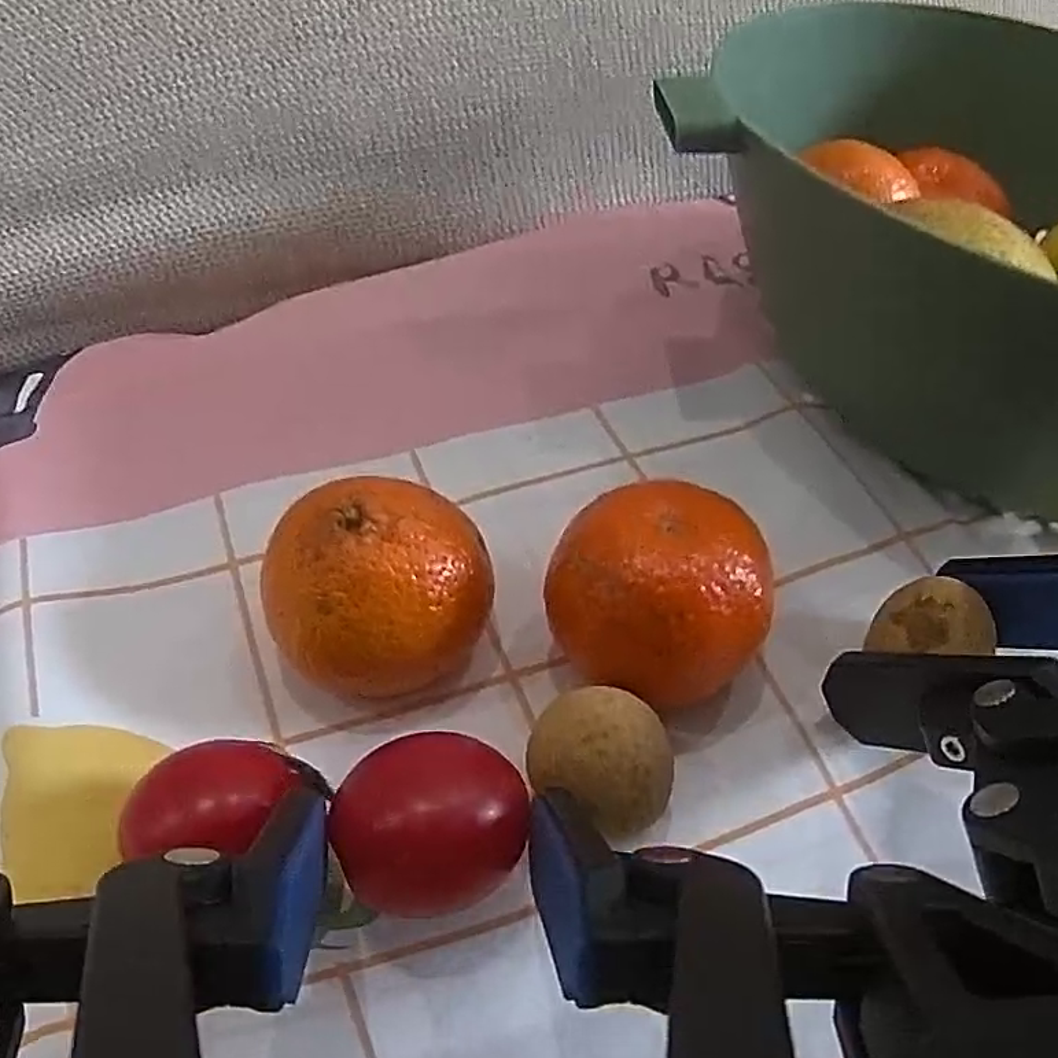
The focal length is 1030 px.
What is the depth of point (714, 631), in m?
0.18
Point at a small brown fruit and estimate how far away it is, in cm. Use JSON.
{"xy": [940, 616], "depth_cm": 18.0}
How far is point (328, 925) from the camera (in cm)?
17.1
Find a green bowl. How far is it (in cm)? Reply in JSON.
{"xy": [1047, 400], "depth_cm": 17.9}
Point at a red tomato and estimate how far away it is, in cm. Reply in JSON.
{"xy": [430, 821], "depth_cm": 14.3}
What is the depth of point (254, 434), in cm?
26.2
